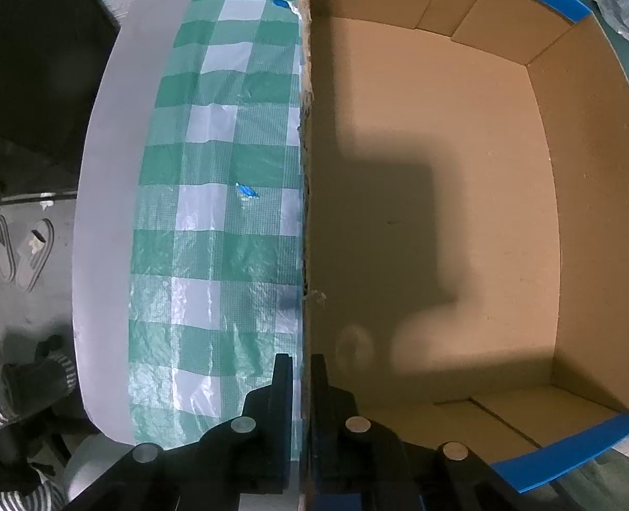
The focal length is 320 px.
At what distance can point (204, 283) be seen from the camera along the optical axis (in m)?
0.19

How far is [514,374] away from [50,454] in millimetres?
1333

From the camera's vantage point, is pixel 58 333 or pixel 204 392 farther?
pixel 58 333

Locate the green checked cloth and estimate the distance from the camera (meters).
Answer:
(215, 221), 0.189 meters

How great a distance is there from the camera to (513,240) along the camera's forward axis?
0.21 m

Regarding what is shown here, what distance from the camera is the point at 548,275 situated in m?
0.21

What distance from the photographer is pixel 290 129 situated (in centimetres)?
19.7

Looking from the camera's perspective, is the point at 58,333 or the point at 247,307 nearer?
the point at 247,307

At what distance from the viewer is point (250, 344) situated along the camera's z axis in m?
0.19

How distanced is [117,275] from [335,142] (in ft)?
0.56

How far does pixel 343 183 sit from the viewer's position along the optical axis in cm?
19.7

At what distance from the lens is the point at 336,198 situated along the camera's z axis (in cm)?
19.6

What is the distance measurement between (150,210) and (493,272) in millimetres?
241

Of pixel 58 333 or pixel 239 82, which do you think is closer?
pixel 239 82

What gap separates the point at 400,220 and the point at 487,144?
0.10 metres

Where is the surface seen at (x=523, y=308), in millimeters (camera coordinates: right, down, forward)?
(163, 37, 205)

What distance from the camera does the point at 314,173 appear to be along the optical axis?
0.20 metres

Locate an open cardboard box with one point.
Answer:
(607, 221)

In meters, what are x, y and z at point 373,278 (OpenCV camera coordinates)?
(0.037, 0.014, 0.195)
